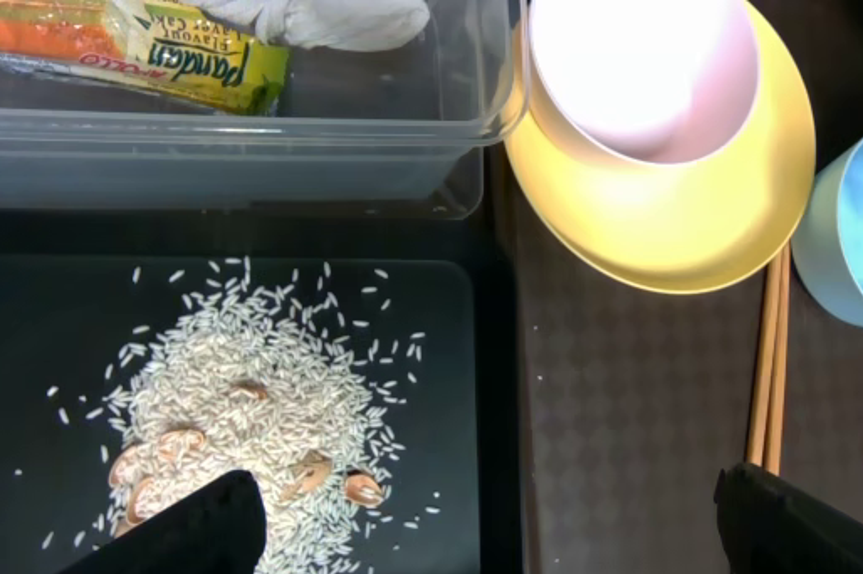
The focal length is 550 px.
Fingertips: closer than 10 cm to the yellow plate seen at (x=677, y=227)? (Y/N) N.
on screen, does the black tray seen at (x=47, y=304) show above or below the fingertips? Above.
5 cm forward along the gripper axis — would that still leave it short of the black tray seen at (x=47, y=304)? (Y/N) Y.
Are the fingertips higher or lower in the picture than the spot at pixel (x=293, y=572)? Higher.
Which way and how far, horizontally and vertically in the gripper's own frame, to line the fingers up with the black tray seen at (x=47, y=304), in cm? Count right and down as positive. (-18.4, 2.8)
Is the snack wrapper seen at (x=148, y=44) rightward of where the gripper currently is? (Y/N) N.
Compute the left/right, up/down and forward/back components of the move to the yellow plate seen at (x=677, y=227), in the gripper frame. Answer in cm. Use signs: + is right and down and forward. (10.4, 2.1, 21.5)
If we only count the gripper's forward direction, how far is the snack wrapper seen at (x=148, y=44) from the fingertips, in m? 0.188
